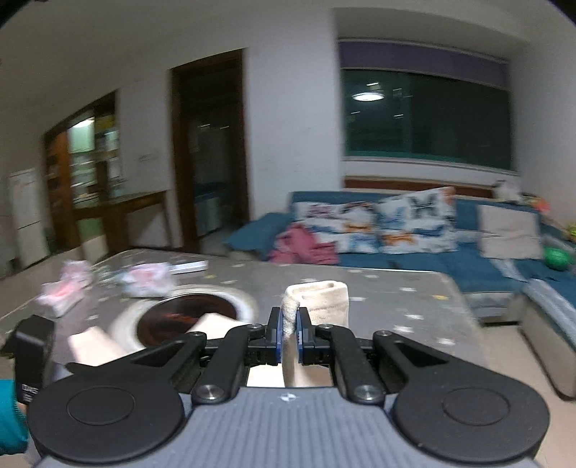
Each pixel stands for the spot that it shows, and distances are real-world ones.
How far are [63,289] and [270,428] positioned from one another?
0.755 m

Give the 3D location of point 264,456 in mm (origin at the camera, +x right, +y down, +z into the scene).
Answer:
(-4, 37, 37)

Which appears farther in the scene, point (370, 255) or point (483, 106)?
point (483, 106)

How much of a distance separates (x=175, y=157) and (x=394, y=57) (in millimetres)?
2468

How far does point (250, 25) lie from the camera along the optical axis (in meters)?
1.752

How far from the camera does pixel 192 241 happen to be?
2.734 metres

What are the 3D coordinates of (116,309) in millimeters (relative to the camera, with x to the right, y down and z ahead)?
(-410, 146, 539)

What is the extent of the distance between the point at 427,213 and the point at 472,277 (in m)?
0.607

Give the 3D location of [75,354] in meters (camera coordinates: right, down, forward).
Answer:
(-0.408, 0.202, 0.366)

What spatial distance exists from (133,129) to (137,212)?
0.919m

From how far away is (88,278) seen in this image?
2.209 feet

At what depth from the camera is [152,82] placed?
212.7 cm

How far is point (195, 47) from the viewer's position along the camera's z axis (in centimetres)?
191.5

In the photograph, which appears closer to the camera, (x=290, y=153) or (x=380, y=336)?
(x=380, y=336)

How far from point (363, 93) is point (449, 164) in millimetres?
1132

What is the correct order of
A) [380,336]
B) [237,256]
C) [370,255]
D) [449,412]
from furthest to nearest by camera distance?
[370,255] > [237,256] > [380,336] > [449,412]

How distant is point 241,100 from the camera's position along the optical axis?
79.89 inches

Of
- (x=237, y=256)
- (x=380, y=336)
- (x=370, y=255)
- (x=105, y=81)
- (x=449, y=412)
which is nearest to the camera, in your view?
(x=449, y=412)

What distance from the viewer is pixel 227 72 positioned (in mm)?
2133

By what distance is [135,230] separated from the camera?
2.636 metres

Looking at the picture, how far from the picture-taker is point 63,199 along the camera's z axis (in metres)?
2.998

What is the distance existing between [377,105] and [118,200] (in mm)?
2695

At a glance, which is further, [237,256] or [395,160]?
[395,160]
